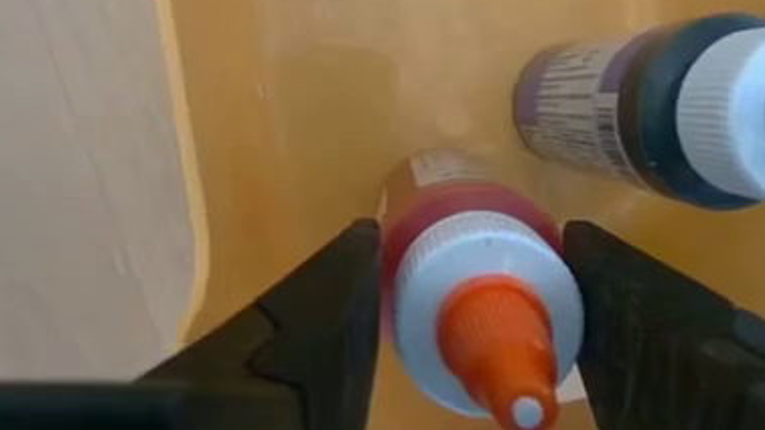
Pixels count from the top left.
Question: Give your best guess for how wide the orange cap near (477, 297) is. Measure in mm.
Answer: Somewhere near 14 mm.

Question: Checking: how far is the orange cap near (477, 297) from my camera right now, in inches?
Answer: It's roughly 3.3 in from the lens.

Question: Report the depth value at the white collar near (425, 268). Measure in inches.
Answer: Estimated at 3.5 in.

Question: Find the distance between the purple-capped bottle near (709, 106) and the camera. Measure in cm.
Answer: Maybe 9.9 cm.

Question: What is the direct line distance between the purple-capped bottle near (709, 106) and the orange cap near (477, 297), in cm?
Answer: ~4.7 cm

